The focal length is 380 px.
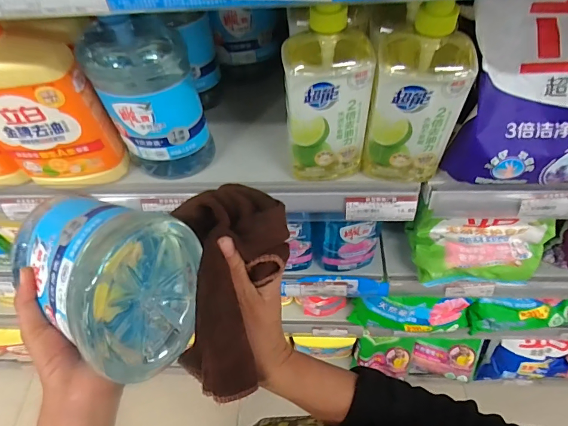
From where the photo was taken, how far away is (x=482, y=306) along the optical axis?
0.923 metres

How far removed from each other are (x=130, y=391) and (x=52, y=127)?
1045mm

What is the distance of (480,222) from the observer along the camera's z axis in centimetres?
63.3

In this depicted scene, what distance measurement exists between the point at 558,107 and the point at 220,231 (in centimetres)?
37.4

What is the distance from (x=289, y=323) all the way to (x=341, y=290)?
1.023 ft

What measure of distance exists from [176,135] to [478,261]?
53.9 centimetres

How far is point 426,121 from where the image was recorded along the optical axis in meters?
0.405

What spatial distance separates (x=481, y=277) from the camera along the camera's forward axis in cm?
70.4

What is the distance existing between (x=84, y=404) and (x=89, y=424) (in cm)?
1.5

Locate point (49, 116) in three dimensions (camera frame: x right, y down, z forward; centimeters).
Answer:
(-26.4, -10.8, 43.0)

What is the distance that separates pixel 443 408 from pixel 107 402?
0.281 m

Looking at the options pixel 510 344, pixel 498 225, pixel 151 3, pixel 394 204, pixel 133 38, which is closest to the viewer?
pixel 151 3

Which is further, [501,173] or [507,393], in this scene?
[507,393]

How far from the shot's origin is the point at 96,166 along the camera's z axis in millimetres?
501

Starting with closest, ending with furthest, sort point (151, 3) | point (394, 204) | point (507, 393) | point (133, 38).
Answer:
point (151, 3) → point (133, 38) → point (394, 204) → point (507, 393)

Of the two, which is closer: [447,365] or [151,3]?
[151,3]

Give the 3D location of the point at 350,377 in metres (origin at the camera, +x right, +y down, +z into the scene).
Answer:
(0.058, 0.143, 0.334)

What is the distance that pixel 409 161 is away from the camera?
0.458m

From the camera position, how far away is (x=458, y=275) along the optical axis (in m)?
0.695

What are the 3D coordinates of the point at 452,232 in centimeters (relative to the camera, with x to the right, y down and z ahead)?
(29.2, 3.4, 66.5)

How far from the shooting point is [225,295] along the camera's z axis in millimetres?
288

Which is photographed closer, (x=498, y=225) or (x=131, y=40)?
(x=131, y=40)

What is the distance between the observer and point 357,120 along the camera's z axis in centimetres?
43.2
